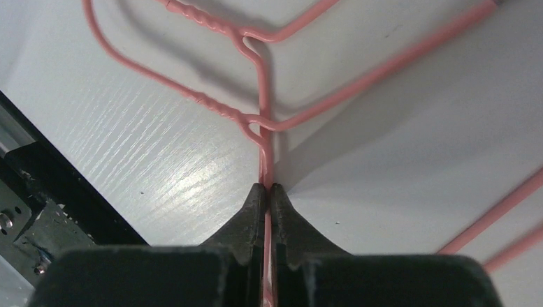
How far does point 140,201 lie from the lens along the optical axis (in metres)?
0.189

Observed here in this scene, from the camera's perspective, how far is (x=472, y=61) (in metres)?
0.105

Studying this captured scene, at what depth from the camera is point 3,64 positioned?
179 millimetres

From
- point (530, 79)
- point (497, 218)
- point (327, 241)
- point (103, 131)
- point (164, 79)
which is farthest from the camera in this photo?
point (103, 131)

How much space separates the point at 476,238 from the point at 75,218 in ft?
0.816

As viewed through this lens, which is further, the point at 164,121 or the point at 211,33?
the point at 164,121

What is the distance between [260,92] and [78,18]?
0.101 meters

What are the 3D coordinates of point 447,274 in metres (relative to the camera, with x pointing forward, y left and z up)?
(0.032, -0.019, -0.013)

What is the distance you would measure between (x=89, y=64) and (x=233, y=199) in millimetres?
105

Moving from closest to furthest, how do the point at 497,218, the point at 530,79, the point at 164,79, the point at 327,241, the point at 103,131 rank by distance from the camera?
the point at 327,241 < the point at 530,79 < the point at 497,218 < the point at 164,79 < the point at 103,131

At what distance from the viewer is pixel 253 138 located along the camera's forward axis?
14.2cm

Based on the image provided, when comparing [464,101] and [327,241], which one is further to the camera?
[464,101]

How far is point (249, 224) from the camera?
3.67 inches

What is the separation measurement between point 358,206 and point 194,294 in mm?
122

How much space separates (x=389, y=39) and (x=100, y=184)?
0.186 meters

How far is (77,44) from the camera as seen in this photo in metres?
0.156

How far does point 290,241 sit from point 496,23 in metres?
0.098

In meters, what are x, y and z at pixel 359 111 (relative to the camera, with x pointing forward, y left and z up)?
(0.124, -0.036, 0.017)

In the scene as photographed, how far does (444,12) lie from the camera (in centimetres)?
10.2

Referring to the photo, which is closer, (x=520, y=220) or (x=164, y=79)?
(x=520, y=220)

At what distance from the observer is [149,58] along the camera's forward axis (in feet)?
0.477

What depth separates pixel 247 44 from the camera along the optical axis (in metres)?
0.128

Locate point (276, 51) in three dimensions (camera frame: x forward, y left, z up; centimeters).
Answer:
(12.5, -0.2, 4.2)
